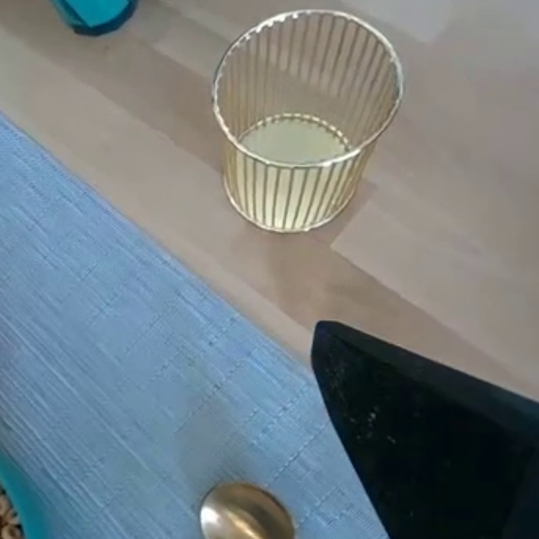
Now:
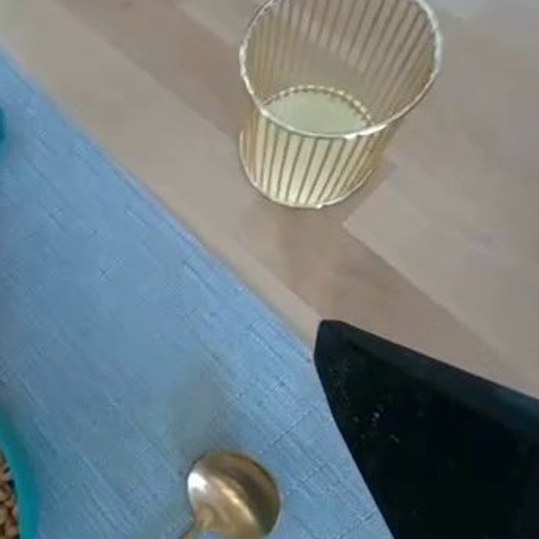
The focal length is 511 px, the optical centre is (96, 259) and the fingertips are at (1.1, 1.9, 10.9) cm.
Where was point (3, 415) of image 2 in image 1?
[9, 458]
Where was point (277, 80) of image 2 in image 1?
[254, 112]
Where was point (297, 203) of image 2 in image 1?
[284, 228]
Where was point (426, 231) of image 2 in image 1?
[415, 246]
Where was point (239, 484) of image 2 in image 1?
[251, 516]
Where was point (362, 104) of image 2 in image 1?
[337, 129]
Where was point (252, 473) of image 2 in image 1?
[263, 503]
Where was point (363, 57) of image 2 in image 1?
[333, 85]
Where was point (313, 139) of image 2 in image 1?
[289, 169]
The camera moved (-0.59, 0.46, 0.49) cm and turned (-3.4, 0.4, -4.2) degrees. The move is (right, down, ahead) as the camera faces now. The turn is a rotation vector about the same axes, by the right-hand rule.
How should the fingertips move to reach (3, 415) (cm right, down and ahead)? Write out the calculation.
Same point in image 1: (9, 458)
Lens distortion: small
With the camera's turn undone = (9, 458) rotated by (3.4, -0.4, 4.2) degrees = (-6, 417)
Parallax in x = -6 - 3 = -9 px, too small to triangulate
Depth: about 32.2 cm
Right of the camera = (x - centre x) * depth / focal length = (3 - 96) * 32.2 / 511 = -5.9 cm
Down from the camera = (y - centre y) * depth / focal length = (415 - 259) * 32.2 / 511 = 9.8 cm
Offset = (right, down, depth) - fingertips = (-5.9, 9.8, 32.2) - (1.1, 1.9, 10.9) = (-7.0, 7.9, 21.3) cm
Would the fingertips close on that exact spot? no
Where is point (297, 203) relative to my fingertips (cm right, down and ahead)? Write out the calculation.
Same point in image 1: (284, 228)
Lens distortion: small, but there's too little parallax to triangulate reliably
Depth: about 29.9 cm
Right of the camera = (x - centre x) * depth / focal length = (297 - 96) * 29.9 / 511 = 11.8 cm
Down from the camera = (y - centre y) * depth / focal length = (203 - 259) * 29.9 / 511 = -3.3 cm
Offset = (right, down, depth) - fingertips = (11.8, -3.3, 29.9) - (1.1, 1.9, 10.9) = (10.7, -5.2, 19.0) cm
Would the fingertips close on that exact spot? no
